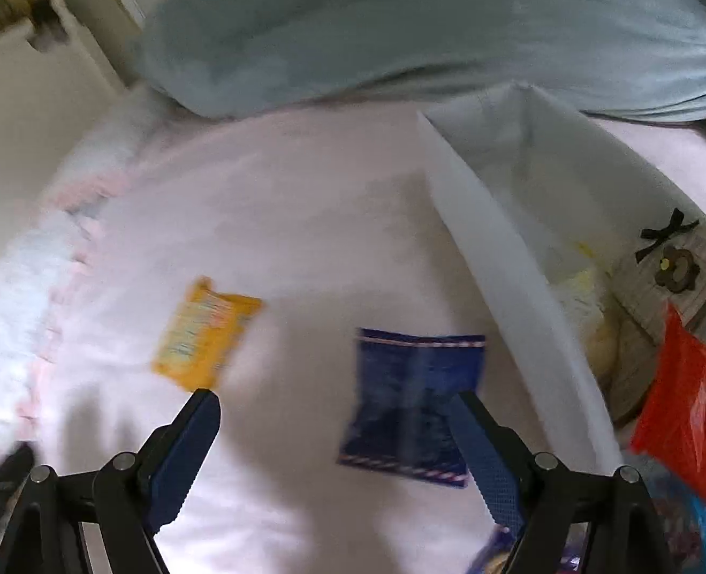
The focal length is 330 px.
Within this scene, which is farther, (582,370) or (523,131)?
(523,131)

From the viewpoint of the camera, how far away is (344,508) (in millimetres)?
174

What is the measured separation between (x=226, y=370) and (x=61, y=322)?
1.284 feet

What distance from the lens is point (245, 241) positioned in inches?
13.79

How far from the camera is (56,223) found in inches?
18.25

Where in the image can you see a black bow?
[674, 229]

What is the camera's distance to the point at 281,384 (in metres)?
0.239

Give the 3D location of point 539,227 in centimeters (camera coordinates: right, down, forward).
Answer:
(15.7, -5.2, 24.4)

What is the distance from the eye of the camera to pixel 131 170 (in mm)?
624

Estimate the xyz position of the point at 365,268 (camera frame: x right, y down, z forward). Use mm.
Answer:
(11, -16, 281)

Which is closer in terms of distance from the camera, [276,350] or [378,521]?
[378,521]

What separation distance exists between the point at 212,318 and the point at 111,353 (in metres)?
0.186

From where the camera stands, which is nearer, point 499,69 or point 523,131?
point 523,131

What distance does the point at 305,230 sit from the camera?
1.088 ft

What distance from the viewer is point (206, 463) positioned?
213 millimetres

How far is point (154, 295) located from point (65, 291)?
255 millimetres

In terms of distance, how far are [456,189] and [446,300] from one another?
0.275 feet

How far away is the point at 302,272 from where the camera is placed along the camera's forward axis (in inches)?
11.81
